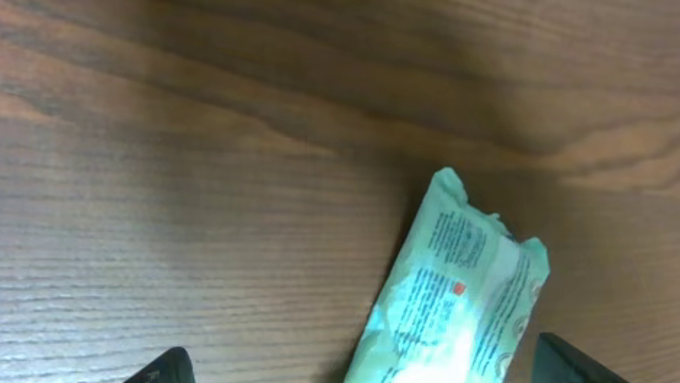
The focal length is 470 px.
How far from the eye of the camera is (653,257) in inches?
11.86

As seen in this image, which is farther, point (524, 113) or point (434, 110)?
point (524, 113)

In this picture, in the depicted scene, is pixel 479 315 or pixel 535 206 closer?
pixel 479 315

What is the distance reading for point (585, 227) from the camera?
0.28 meters

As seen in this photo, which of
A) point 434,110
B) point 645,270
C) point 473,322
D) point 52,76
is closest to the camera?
point 52,76

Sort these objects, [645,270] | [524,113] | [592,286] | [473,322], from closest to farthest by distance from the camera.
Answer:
[473,322] → [524,113] → [592,286] → [645,270]

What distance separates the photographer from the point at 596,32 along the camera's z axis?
0.28 m

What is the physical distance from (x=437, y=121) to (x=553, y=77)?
0.280 ft

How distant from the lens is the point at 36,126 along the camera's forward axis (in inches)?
6.50

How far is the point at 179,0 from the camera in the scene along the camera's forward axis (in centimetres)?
18.6

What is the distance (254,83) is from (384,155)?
0.221 feet

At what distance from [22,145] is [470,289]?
0.18 metres

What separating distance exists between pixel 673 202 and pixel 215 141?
302mm

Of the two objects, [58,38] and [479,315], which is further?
[479,315]

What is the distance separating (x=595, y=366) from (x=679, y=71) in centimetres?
32.4

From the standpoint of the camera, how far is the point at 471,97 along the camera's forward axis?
0.795 ft

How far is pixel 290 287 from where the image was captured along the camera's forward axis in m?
0.20

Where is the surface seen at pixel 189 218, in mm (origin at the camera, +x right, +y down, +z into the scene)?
(-59, 11, 185)

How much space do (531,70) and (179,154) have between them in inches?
7.54

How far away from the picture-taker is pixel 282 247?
0.20 meters

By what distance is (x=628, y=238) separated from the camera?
0.955 ft

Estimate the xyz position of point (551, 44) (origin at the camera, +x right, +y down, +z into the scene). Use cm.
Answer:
(12.0, -8.3, 26.6)

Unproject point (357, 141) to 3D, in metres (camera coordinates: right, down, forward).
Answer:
(0.008, -0.023, 0.215)
